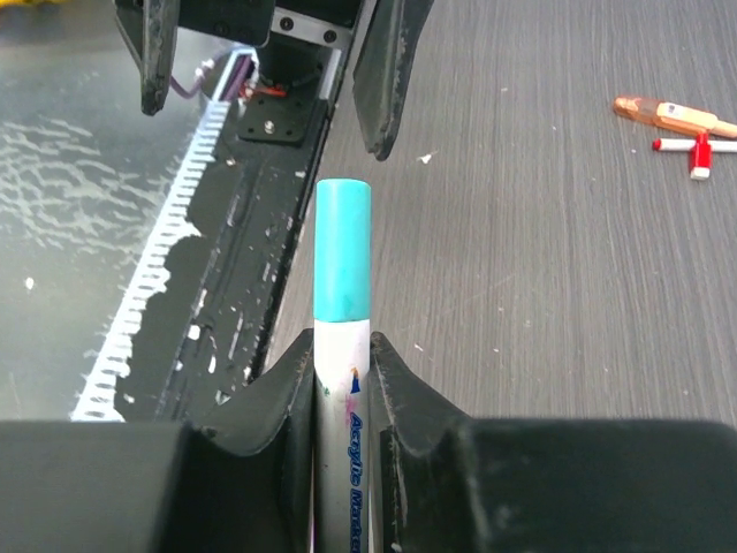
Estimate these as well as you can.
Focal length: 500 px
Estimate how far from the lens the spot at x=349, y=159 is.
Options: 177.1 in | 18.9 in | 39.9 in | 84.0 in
18.9 in

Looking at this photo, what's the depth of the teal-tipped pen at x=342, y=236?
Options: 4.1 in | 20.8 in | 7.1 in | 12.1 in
4.1 in

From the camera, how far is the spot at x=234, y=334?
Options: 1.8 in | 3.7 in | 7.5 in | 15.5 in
15.5 in

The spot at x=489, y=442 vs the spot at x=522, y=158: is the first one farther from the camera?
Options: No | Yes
No

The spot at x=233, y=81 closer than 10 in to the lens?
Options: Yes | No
No

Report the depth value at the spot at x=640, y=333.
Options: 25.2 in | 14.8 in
14.8 in

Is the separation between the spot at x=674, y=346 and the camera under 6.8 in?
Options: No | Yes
No

